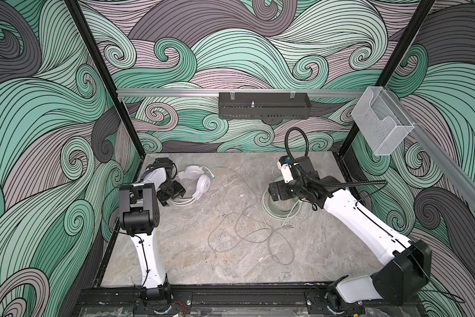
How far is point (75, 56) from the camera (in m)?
0.759
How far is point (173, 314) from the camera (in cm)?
72.0
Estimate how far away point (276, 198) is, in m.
0.747
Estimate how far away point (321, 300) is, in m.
0.748
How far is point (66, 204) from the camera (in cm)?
71.5
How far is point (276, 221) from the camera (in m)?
0.961
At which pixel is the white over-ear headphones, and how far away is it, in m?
(193, 172), 1.069 m
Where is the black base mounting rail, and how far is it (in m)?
(99, 296), 0.777 m
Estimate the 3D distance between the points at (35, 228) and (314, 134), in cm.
125.0
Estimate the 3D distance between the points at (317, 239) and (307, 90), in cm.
68.3
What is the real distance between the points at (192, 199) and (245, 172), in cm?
32.5
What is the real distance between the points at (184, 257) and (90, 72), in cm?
83.7
